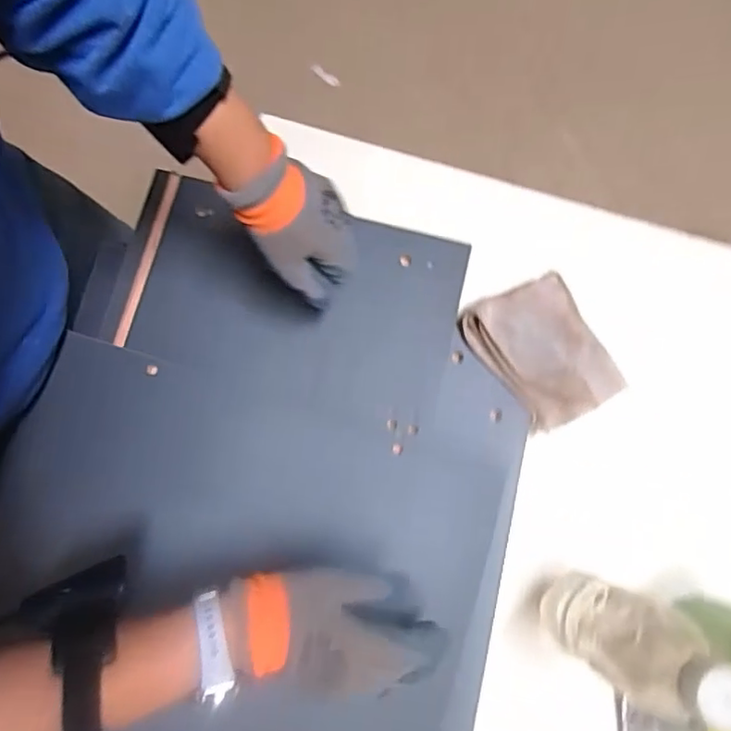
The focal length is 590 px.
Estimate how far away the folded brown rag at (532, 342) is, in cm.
58.6
